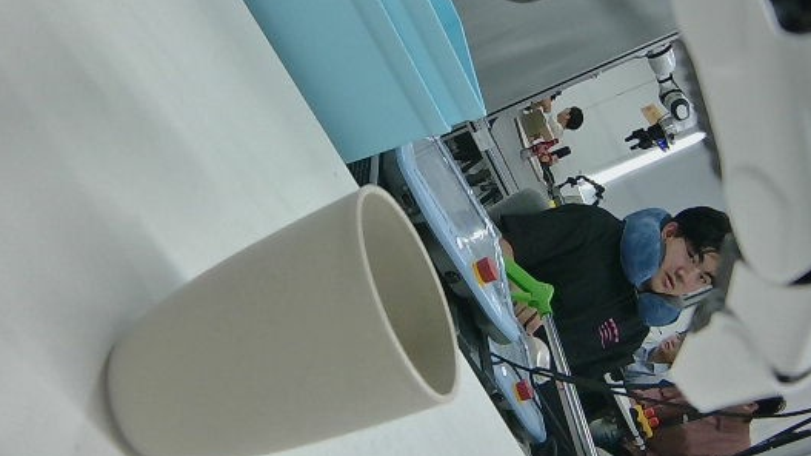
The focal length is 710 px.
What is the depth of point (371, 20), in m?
0.536
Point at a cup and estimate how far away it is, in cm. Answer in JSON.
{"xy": [316, 336], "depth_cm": 21.2}
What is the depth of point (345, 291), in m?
0.210
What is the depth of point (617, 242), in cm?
187.7
